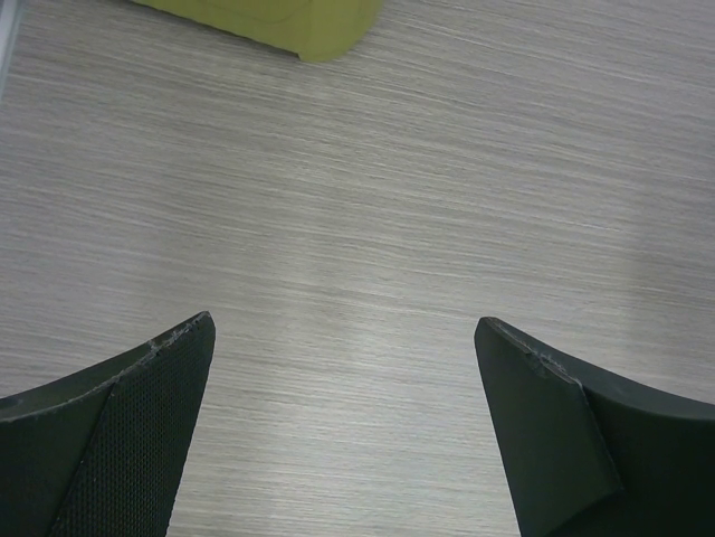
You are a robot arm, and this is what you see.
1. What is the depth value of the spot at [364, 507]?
36.9cm
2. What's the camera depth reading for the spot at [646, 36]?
44.3cm
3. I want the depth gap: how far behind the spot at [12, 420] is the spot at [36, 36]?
30.1cm
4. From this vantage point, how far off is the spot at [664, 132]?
43.6cm
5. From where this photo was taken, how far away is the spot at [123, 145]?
36.5cm
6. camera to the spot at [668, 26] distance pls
44.8cm
